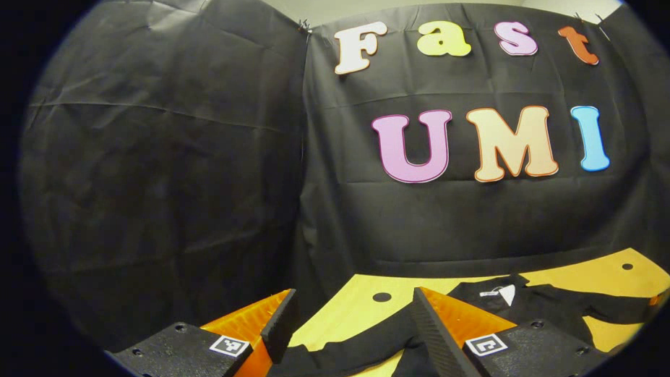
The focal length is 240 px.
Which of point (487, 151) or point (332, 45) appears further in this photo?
point (332, 45)

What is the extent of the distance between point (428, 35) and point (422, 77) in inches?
10.48

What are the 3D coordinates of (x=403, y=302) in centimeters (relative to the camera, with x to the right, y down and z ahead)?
(16.6, 33.2, 49.7)

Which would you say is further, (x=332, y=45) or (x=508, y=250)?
(x=332, y=45)

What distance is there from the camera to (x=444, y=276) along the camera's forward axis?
73.6cm

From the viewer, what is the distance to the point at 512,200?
1.960 feet

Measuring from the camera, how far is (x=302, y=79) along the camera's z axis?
40.13 inches

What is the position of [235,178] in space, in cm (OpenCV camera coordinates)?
(-30.0, -3.2, 64.1)

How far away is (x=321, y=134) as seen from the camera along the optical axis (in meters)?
0.996

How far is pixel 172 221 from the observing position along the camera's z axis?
431 millimetres

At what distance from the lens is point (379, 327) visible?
1.297 ft

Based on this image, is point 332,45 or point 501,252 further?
point 332,45

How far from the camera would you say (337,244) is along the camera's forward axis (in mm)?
967

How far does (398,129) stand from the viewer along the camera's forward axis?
0.800 meters

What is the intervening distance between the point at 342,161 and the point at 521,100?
762 mm

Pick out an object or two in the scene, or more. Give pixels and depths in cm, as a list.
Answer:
- collar (500, 291): 39.3 cm

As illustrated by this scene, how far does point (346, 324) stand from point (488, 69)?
103.4 centimetres

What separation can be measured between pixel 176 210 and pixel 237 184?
0.749 ft
